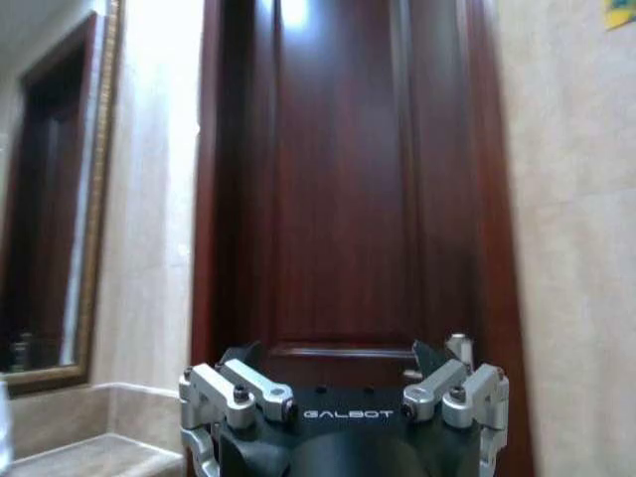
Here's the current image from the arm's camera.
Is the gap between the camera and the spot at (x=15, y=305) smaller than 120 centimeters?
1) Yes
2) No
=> 2
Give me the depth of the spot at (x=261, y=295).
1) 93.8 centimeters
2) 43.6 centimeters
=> 1
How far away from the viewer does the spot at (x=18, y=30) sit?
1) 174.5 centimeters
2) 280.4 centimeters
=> 1
